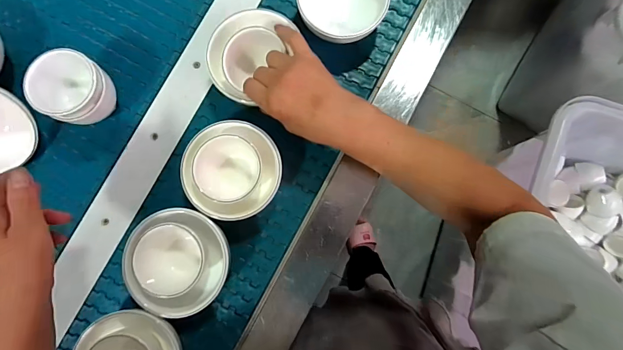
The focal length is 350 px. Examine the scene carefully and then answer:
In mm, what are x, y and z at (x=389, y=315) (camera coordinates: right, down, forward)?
(142, 255, 630)

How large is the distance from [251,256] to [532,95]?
1.226 m

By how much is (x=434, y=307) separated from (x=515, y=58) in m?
1.150

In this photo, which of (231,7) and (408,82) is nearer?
(408,82)

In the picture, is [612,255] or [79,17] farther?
[612,255]

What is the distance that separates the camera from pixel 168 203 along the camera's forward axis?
452mm

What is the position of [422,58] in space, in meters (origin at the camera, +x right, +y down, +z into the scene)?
(0.136, -0.143, 0.426)

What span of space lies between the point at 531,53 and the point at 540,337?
1.308 metres

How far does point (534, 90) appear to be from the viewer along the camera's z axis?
1229 millimetres

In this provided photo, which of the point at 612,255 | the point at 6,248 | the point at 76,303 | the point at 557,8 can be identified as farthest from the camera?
the point at 557,8

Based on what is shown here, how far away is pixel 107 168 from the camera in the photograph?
460 mm

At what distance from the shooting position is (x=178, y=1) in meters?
0.475

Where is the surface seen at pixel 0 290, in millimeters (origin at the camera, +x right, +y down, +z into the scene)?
(-250, 93, 279)

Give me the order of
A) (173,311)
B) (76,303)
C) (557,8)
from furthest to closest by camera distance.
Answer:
(557,8), (76,303), (173,311)

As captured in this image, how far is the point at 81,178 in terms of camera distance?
45.6 cm

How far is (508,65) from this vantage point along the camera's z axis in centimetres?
135.2

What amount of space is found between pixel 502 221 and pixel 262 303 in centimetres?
26.8

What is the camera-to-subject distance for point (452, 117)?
4.381 feet

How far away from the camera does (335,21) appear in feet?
1.539

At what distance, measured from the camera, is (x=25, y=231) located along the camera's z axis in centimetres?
29.1

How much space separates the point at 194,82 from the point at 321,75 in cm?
19.5

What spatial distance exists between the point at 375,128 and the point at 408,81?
113 millimetres
